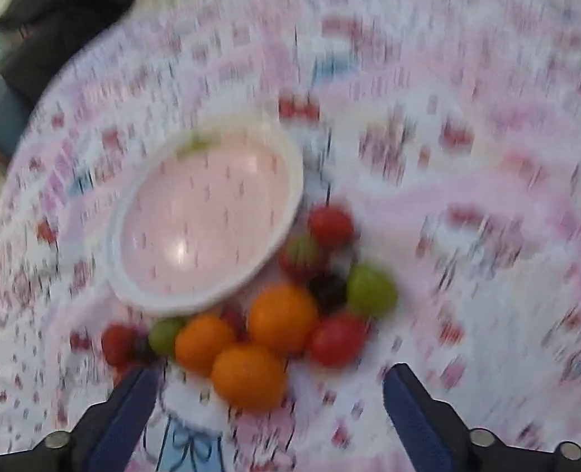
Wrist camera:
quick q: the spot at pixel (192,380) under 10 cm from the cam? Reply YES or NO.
NO
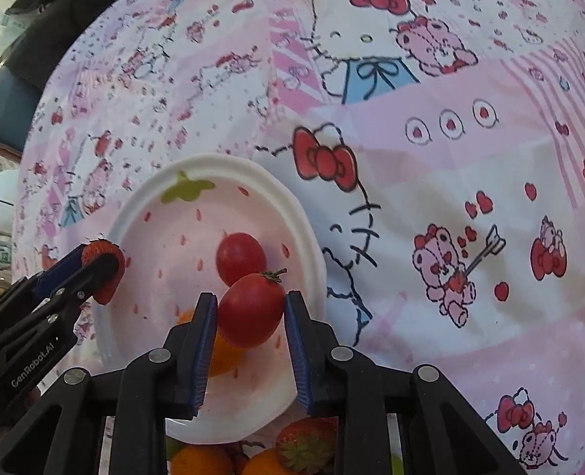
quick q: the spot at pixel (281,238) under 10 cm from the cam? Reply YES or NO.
NO
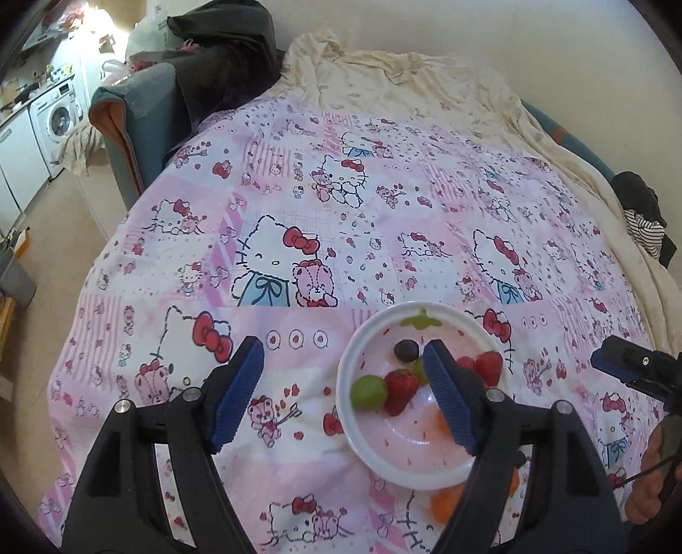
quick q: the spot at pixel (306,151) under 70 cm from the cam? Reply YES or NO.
YES
